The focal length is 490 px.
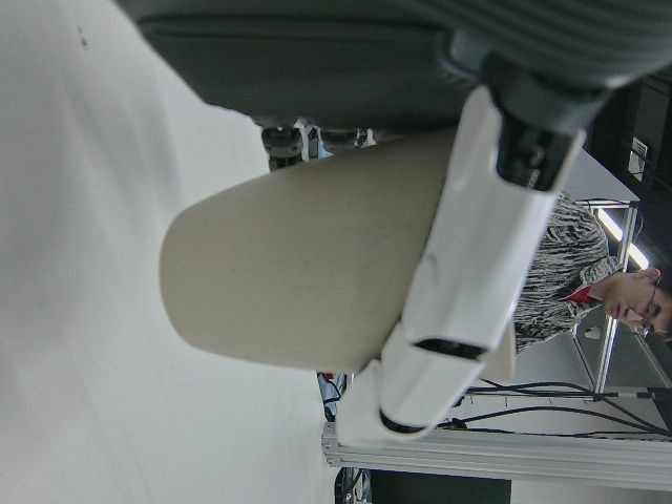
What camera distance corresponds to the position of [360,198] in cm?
11.3

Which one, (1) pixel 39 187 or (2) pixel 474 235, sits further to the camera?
(1) pixel 39 187

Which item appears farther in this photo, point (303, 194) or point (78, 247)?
point (78, 247)

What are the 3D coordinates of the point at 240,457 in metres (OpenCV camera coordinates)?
(-0.085, 0.183, 0.427)

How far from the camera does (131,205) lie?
27.5cm

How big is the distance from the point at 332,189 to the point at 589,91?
0.063 metres

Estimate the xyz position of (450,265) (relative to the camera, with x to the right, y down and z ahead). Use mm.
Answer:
(20, 3, 84)

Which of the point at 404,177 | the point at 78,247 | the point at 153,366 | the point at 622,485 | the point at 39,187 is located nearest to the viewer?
the point at 404,177

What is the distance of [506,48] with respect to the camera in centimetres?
6.5

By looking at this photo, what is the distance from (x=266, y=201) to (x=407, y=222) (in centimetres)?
4.1

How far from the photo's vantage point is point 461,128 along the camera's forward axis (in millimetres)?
81

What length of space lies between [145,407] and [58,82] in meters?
0.183

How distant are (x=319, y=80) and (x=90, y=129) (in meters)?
0.198

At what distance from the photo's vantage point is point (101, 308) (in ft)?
0.820

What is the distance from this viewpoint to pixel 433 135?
4.42 inches

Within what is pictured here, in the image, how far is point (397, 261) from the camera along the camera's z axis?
107 millimetres

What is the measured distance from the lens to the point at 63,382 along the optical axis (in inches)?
8.81
